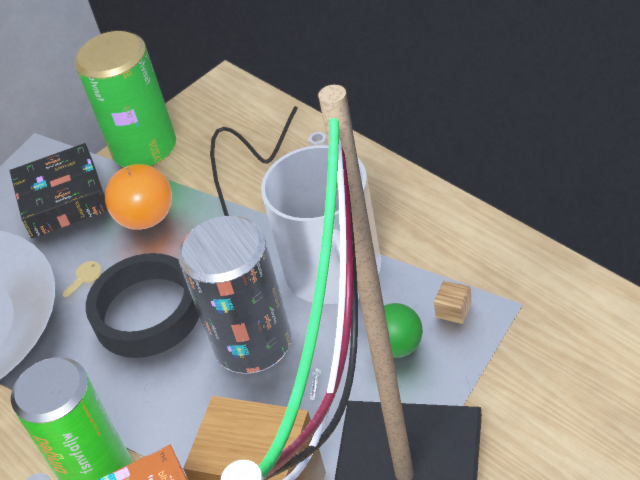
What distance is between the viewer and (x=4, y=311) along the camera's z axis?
967 mm

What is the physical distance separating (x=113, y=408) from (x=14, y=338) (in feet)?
0.396

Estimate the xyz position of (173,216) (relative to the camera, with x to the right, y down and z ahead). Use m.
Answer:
(-0.136, -0.022, 1.020)

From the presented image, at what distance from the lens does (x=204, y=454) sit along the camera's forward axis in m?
0.743

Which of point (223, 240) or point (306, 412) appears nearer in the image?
point (306, 412)

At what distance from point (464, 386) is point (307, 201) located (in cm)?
21.3

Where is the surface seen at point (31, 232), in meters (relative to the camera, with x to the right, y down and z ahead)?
(-0.268, -0.007, 1.024)

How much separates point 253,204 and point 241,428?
0.310m

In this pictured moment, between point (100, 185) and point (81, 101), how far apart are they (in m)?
0.423

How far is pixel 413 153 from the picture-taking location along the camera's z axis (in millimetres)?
2344

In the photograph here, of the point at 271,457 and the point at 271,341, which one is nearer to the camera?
the point at 271,457

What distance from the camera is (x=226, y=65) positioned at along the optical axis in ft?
3.817

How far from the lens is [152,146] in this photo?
1.052m

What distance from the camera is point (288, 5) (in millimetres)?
2774

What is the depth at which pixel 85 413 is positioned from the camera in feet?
2.431

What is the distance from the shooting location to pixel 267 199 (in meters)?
0.870

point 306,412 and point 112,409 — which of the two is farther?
point 112,409

